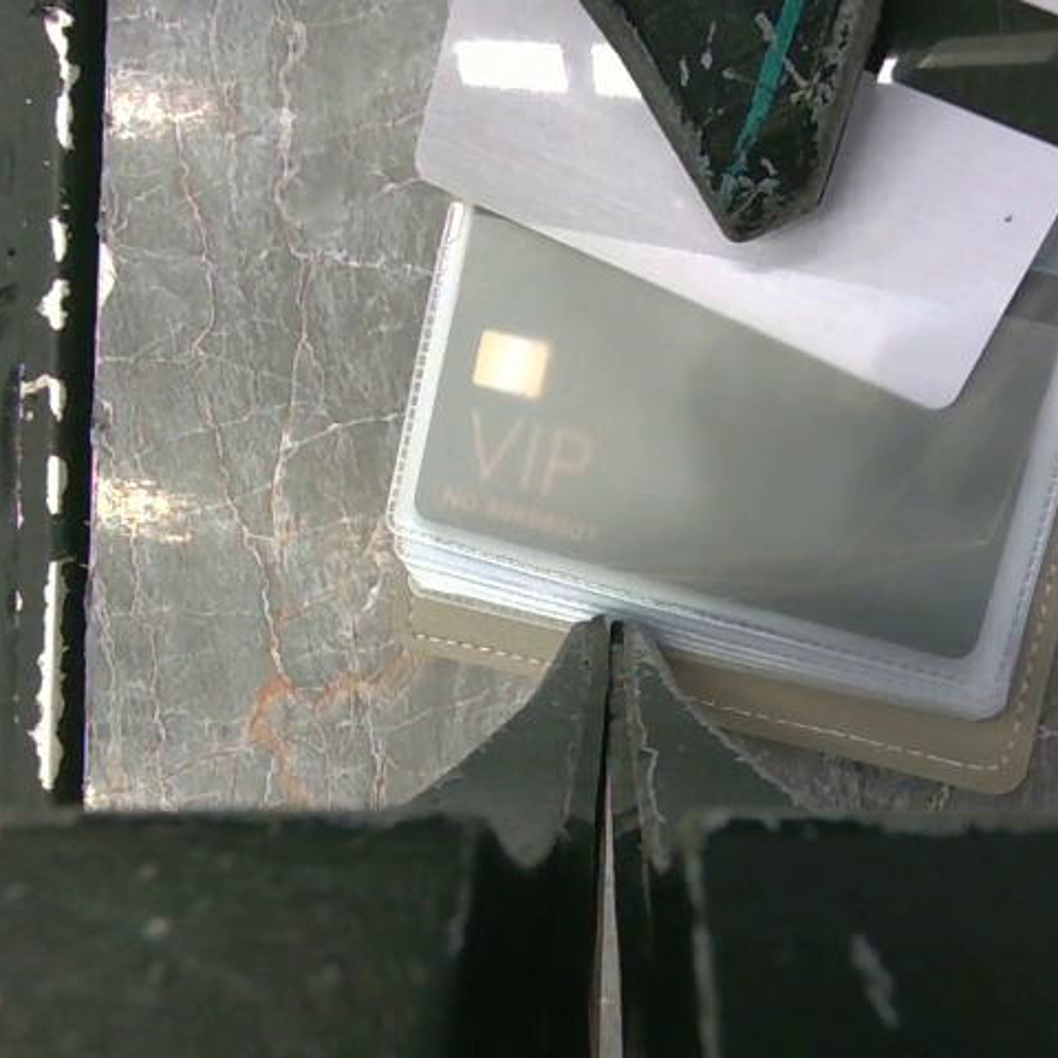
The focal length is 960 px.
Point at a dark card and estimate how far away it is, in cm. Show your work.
Location: (653, 446)
Edges: (430, 353), (1020, 471)
Size in the image = √((1020 - 430)² + (471 - 353)²) = 602 px
Actual size ≈ 8.7 cm
Depth = focal length × actual size / size in the image = 960 × 8.7 / 602 = 13.9 cm
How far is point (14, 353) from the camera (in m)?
0.182
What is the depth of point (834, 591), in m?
0.135
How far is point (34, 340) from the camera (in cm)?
17.9
